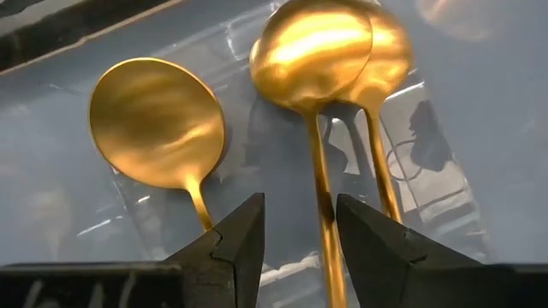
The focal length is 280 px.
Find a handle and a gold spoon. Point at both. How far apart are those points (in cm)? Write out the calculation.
Handle: at (336, 286), depth ≈ 10.7 cm
Gold spoon: at (157, 120), depth ≈ 10.2 cm
Difference in the image plane ≈ 9.3 cm
Depth difference = 10.7 - 10.2 = 0.5 cm
Straight-line distance = √(difference in the image plane² + depth difference²) = √(9.3² + 0.5²) = 9.3 cm
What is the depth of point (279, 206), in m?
0.122
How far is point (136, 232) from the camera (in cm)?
12.1
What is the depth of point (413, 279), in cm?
5.7
